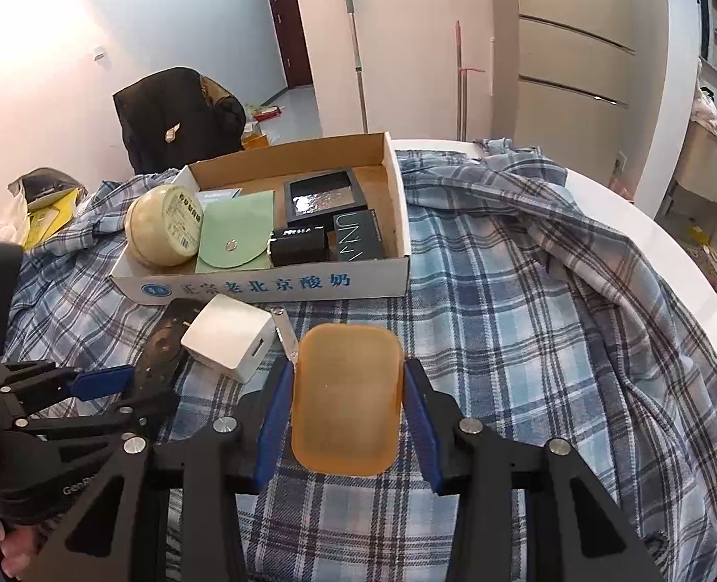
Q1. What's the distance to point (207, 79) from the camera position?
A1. 109.0 centimeters

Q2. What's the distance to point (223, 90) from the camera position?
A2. 116.0 centimeters

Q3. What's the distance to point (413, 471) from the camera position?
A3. 13.8 centimeters

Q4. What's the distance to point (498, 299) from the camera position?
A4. 20.4 centimeters

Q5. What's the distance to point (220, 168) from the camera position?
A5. 31.8 centimeters

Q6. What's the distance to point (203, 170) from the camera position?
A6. 31.8 centimeters

